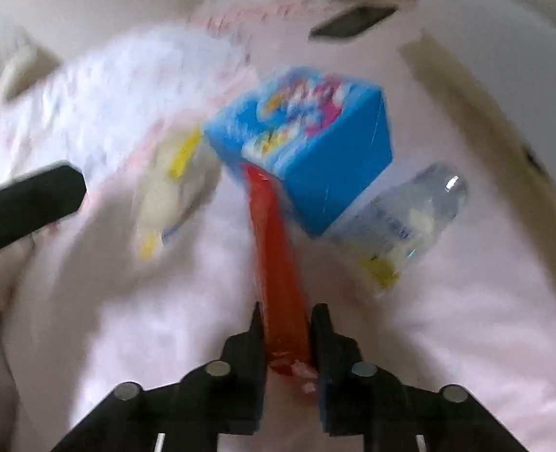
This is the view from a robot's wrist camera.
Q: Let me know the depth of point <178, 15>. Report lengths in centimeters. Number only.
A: 58.4
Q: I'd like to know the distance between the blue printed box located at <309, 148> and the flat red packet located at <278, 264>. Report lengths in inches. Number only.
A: 2.0
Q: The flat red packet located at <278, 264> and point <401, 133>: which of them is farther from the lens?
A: point <401, 133>
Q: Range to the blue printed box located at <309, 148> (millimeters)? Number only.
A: 122
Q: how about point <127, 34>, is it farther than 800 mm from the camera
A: no
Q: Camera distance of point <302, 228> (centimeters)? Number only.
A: 14.8
